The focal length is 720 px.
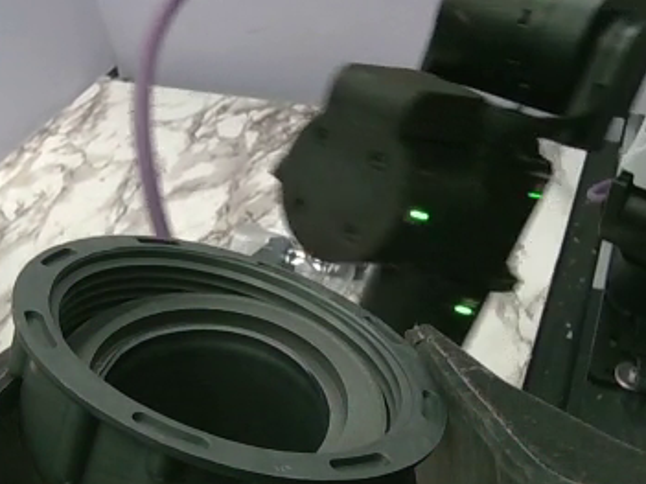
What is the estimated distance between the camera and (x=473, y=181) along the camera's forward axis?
10.80 inches

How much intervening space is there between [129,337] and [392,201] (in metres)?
0.141

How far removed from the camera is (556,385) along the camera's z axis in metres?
0.603

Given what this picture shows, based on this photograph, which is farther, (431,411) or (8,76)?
(8,76)

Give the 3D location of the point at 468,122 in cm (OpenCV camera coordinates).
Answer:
(5.2, -4.3, 26.4)

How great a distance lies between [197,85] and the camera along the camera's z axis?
109.6cm

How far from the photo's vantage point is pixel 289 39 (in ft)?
3.214

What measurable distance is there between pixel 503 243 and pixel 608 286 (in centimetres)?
38.3

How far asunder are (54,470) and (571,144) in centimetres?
24.9

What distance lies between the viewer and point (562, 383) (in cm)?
60.4

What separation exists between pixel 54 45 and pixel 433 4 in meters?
0.530

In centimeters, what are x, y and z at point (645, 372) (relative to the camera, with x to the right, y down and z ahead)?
(25.8, 10.5, 59.4)

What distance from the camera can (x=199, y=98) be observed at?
101.6 centimetres

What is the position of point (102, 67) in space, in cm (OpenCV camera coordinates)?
(-34.6, -27.3, 110.6)

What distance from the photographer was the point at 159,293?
0.131m

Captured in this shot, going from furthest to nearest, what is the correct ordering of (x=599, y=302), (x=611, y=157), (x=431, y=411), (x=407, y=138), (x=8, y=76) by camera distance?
(x=8, y=76), (x=611, y=157), (x=599, y=302), (x=407, y=138), (x=431, y=411)

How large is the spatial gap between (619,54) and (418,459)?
0.222m

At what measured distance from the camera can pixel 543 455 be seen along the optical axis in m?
0.083

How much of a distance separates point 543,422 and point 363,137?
6.56 inches

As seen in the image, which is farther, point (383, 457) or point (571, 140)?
point (571, 140)

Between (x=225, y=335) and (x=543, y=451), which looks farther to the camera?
(x=225, y=335)

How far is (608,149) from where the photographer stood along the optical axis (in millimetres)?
840

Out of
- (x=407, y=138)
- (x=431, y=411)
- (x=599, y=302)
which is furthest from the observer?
(x=599, y=302)
